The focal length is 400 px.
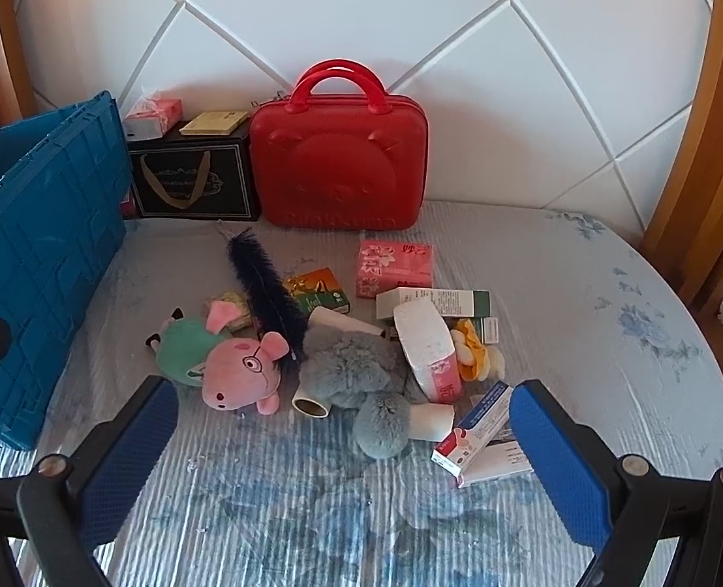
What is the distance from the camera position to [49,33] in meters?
0.551

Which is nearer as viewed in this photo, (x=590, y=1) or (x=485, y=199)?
(x=590, y=1)

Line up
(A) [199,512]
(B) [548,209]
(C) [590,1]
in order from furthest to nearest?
(B) [548,209] > (C) [590,1] > (A) [199,512]

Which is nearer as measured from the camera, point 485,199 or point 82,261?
point 82,261

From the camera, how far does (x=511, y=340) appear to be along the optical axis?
1.891ft

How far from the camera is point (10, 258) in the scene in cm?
33.6

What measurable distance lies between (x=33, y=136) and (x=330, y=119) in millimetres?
622

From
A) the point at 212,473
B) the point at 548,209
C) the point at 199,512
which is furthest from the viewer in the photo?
the point at 548,209

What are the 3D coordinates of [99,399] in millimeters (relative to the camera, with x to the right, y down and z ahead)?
(-374, 161, 475)

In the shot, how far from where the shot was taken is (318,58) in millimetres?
645

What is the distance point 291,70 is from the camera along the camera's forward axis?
0.662 m

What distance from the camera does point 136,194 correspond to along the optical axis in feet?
2.374

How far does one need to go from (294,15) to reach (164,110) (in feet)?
0.996

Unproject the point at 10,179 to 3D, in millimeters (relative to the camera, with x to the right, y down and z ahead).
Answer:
(-435, -133, 339)

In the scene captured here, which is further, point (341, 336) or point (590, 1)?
point (590, 1)

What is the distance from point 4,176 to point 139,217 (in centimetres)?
43.8

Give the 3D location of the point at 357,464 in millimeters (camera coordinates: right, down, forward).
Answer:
(-3, 203, 446)

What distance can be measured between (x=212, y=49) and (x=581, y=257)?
83.3 cm

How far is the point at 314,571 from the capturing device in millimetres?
352

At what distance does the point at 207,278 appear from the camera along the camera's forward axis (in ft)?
2.154

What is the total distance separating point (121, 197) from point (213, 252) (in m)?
0.208

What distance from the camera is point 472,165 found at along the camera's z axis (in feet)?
2.577

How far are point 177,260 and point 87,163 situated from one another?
0.253 meters
